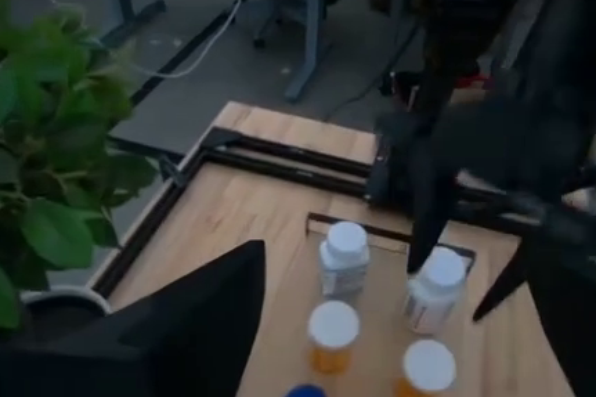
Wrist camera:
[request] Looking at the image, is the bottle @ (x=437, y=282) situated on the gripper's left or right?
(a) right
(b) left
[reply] (a) right
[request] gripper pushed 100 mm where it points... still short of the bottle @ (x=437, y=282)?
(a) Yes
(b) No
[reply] (a) Yes
